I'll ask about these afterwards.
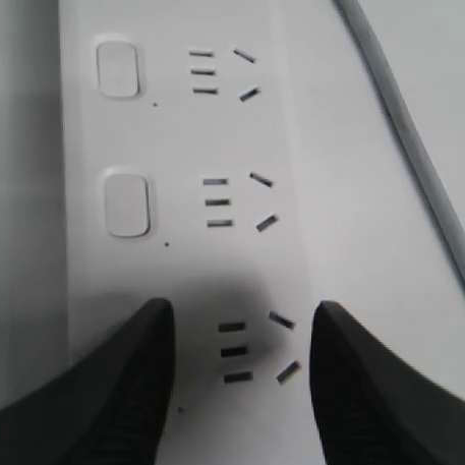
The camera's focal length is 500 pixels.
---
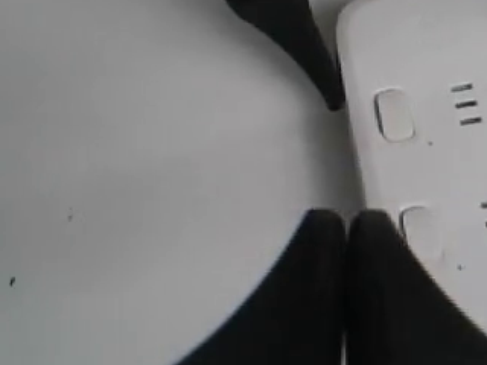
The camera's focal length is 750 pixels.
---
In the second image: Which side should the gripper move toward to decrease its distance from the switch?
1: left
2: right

2

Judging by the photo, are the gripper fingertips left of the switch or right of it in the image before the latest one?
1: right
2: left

1

